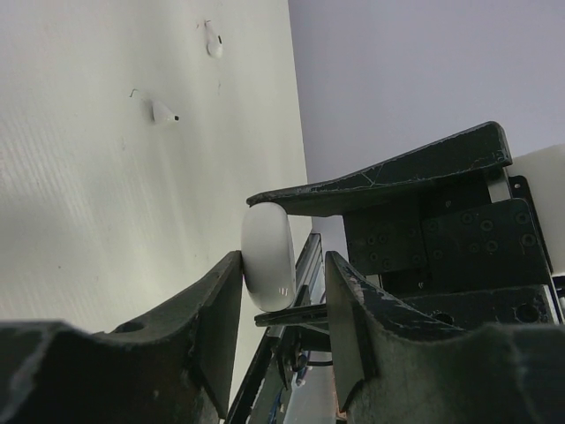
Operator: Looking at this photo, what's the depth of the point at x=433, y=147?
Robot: 167 millimetres
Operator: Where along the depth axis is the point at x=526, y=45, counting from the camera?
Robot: 626 millimetres
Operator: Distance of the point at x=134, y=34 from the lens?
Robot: 227 millimetres
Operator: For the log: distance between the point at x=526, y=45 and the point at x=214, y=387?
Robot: 791 millimetres
